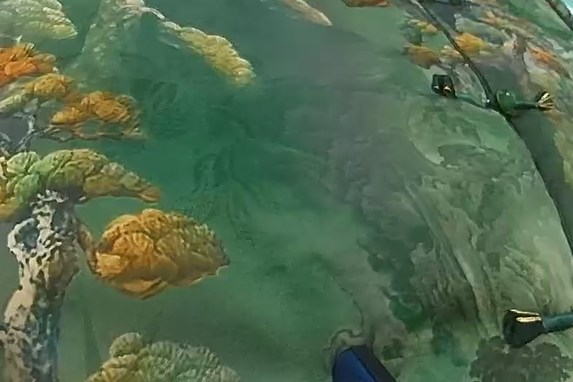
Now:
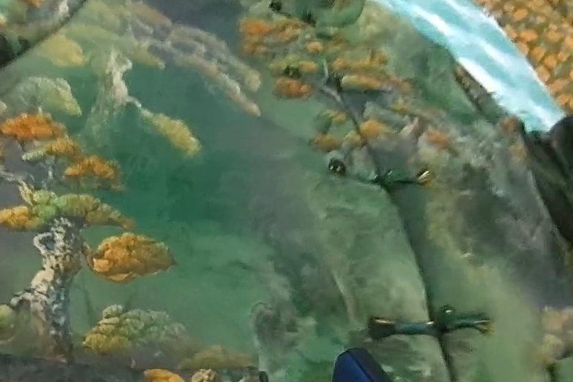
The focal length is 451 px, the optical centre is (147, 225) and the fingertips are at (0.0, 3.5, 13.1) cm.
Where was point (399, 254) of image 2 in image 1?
[540, 208]
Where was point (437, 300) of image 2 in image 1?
out of view
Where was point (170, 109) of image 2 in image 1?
[205, 21]
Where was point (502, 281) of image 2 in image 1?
out of view
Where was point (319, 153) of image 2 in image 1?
[418, 67]
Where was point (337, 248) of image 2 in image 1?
[461, 211]
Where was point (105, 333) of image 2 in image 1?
out of view
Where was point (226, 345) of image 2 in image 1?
out of view
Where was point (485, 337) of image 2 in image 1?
out of view
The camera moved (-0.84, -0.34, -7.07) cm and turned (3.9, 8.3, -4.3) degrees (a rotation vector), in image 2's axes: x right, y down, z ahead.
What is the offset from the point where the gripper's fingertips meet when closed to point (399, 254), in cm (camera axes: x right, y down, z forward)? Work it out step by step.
Match in image 1: (540, 208)
Lens distortion: too large to triangulate
Estimated depth: about 19.7 cm
Right of the camera: about 12.5 cm
Down from the camera: about 1.4 cm
From the fingertips = (right, down, depth) - fingertips = (12.5, 1.4, 19.7) - (0.0, 3.5, 13.1) = (12.5, -2.1, 6.6) cm
Between the fingers? no
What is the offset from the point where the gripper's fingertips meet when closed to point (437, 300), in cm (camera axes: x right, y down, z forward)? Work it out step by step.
Match in image 1: out of view, so can't triangulate
Estimated depth: about 18.4 cm
Right of the camera: about 14.2 cm
Down from the camera: about 3.6 cm
From the fingertips = (right, down, depth) - fingertips = (14.2, 3.6, 18.4) - (0.0, 3.5, 13.1) = (14.2, 0.1, 5.3) cm
Between the fingers? no
